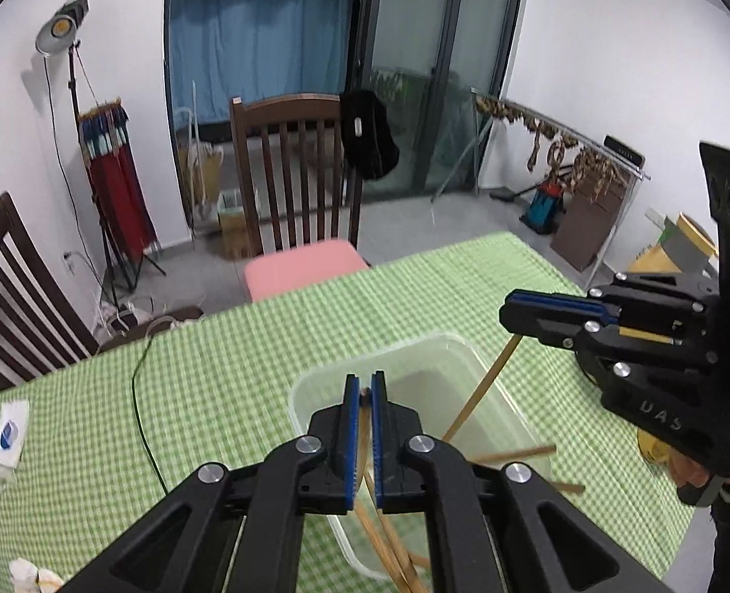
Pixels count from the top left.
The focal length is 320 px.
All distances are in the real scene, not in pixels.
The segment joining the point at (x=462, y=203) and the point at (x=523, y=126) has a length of 0.93 m.
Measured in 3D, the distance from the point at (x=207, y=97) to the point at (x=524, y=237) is 2.89 m.
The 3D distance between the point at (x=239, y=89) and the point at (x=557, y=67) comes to 2.70 m.
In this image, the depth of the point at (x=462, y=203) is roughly 2.46 m.
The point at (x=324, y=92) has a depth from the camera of 2.46 m.
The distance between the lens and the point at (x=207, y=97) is 2.05 m.
